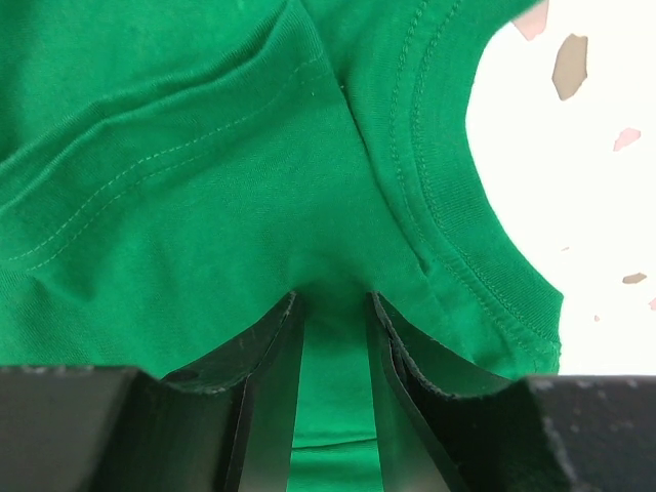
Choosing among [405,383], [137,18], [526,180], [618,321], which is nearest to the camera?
[405,383]

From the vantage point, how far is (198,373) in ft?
0.24

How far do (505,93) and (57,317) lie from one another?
171mm

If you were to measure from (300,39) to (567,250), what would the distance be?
0.12 metres

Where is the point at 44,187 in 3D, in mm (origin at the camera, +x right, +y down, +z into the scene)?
(-88, -20, 121)

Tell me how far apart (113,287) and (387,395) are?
0.10m

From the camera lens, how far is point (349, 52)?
0.12 meters

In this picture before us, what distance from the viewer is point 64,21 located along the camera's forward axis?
11.4 cm

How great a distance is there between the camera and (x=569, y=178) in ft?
0.47

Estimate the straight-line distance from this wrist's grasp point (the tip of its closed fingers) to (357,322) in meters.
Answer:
0.01

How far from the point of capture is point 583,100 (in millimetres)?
134

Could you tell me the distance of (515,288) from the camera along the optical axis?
15.4 cm

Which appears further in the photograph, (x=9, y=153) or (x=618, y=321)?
(x=618, y=321)

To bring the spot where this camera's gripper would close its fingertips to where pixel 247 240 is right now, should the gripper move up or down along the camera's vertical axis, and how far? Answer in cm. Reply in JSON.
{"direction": "up", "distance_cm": 2.2}

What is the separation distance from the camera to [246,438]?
61 mm

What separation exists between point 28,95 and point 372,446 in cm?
17.9

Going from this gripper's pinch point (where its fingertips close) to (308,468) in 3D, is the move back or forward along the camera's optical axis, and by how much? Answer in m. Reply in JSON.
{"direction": "forward", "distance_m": 0.025}

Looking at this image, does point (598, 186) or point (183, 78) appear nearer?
point (183, 78)

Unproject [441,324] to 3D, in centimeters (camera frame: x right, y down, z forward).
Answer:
(4.0, 2.8, 15.4)

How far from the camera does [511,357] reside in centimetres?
15.9

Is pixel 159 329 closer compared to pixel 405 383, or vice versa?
pixel 405 383

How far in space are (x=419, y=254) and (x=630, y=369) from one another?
0.12 metres

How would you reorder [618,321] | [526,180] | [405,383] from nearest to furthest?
1. [405,383]
2. [526,180]
3. [618,321]

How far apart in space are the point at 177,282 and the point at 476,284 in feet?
0.35

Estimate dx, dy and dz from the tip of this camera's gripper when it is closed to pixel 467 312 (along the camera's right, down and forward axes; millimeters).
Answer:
(51, 5, 4)

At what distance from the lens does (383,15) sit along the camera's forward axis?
4.64 inches

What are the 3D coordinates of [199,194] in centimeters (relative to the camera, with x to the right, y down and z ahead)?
(-4.5, -1.9, 13.1)
